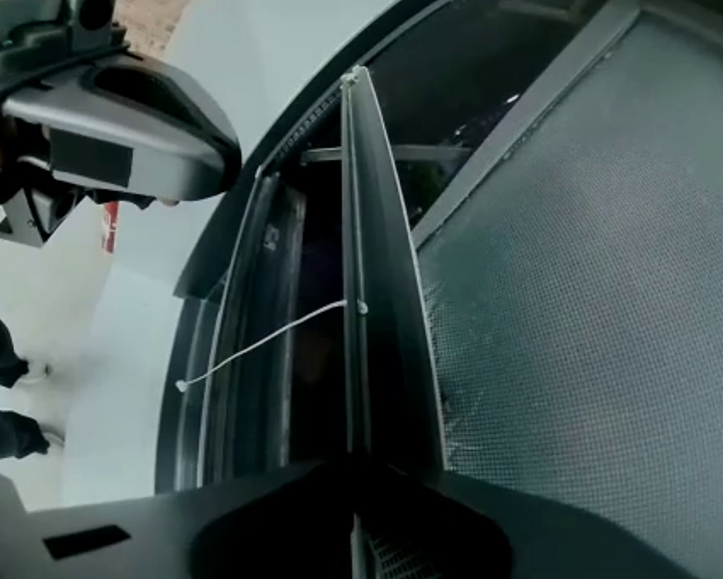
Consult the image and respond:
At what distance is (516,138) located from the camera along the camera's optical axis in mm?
397

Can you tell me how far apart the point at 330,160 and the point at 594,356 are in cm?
51.0

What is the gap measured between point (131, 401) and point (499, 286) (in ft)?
3.572

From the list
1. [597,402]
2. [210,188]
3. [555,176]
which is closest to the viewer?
[210,188]

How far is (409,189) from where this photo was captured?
0.534 m

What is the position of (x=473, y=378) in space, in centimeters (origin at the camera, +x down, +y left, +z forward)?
(14.7, -19.1, 39.4)

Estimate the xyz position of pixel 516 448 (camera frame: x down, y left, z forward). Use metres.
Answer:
(0.215, -0.218, 0.282)

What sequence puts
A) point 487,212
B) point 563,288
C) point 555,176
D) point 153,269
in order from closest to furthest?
point 563,288
point 555,176
point 487,212
point 153,269

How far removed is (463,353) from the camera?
1.414ft

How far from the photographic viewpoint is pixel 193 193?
0.296ft

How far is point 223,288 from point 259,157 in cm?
53.3

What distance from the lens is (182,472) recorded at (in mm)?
638

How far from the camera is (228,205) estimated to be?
0.571 m

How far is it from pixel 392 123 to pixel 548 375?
45.8cm

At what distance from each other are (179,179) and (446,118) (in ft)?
1.520

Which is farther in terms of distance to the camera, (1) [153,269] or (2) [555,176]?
(1) [153,269]

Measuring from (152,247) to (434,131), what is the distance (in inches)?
32.91

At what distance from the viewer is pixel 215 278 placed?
0.800m

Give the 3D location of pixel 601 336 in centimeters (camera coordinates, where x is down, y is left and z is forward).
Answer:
(4.4, -27.7, 22.8)

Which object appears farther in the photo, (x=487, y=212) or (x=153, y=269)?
(x=153, y=269)

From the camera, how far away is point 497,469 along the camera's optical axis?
295mm

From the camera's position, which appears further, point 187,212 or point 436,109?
point 187,212

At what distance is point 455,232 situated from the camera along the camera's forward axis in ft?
1.743
